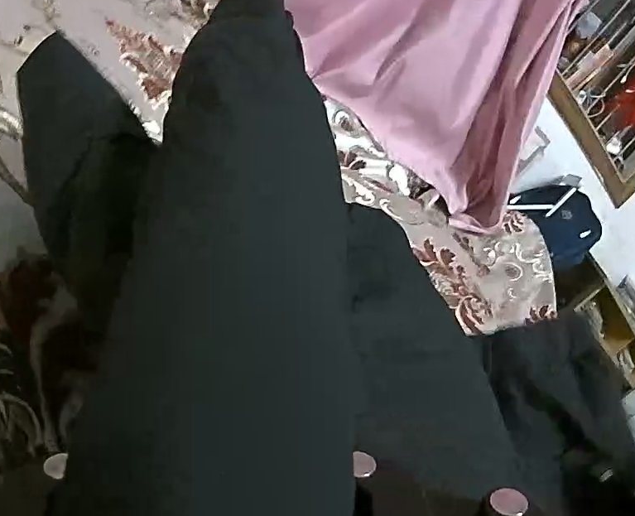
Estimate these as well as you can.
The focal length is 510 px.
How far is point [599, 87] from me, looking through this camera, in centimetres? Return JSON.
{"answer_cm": 152.3}
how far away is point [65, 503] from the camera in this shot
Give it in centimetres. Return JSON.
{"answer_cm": 6.8}
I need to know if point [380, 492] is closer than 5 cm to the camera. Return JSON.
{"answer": false}
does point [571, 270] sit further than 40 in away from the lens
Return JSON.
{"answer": true}
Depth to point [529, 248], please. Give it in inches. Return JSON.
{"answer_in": 53.9}
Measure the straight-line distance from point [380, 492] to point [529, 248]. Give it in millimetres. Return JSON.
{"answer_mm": 1418}
